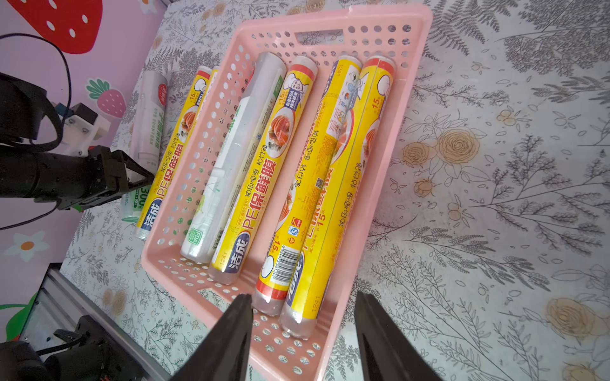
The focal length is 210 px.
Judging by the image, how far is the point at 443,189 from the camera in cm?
23.3

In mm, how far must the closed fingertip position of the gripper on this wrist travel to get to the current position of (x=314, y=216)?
152

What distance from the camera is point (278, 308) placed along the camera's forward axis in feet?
0.789

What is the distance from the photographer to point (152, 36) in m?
0.606

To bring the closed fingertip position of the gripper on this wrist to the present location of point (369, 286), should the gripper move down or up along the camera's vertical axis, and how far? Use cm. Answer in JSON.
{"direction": "down", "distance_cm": 5.3}

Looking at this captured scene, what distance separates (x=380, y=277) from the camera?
0.236 meters

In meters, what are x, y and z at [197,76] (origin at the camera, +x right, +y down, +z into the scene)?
(-0.194, -0.193, 0.401)

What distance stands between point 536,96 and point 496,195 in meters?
0.106

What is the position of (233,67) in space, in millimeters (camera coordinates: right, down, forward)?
(-102, -167, 322)

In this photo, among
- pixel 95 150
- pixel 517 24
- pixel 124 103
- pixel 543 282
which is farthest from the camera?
pixel 124 103

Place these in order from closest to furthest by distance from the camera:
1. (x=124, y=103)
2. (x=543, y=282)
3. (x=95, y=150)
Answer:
1. (x=543, y=282)
2. (x=95, y=150)
3. (x=124, y=103)

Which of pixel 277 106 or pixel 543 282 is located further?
pixel 277 106

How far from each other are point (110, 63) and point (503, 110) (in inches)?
31.66

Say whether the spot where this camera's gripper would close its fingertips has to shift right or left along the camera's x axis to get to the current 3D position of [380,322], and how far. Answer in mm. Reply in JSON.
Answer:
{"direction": "right", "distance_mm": 27}

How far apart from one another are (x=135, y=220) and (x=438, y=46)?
0.531 m

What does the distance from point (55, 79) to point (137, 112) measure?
19.6 centimetres

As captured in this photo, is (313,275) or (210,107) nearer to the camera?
(313,275)

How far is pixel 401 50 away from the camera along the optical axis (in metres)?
0.243

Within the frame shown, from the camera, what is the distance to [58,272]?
0.503 meters

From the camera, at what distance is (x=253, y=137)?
318 millimetres

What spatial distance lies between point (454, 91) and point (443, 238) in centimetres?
16.2

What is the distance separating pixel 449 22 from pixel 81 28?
748mm

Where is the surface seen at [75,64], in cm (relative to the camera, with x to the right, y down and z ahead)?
(-52.6, -26.6, 49.7)

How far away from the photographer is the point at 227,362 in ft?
0.223

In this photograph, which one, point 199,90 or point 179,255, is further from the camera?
point 199,90

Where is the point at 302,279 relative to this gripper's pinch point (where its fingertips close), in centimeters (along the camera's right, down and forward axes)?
(0.1, 4.1, 13.3)

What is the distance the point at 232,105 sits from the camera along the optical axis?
13.06 inches
